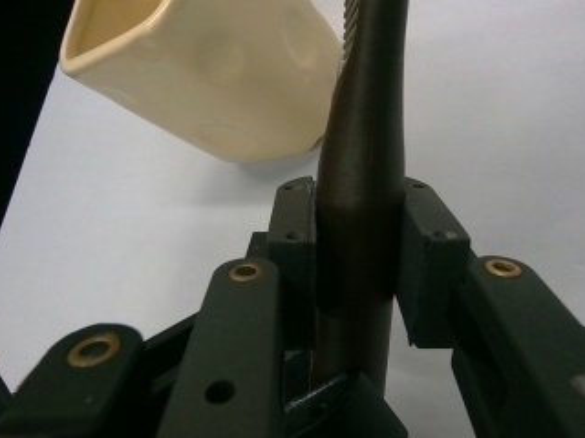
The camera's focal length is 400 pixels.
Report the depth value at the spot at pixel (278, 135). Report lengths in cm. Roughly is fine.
About 21 centimetres
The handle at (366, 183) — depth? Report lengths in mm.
About 89 millimetres
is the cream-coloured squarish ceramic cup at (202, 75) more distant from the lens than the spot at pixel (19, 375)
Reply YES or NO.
NO
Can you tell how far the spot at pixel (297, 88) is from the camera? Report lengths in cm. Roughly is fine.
About 19 centimetres
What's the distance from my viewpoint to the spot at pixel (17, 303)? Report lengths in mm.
About 392 millimetres
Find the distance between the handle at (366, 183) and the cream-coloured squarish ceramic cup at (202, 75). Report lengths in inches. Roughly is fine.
About 4 inches
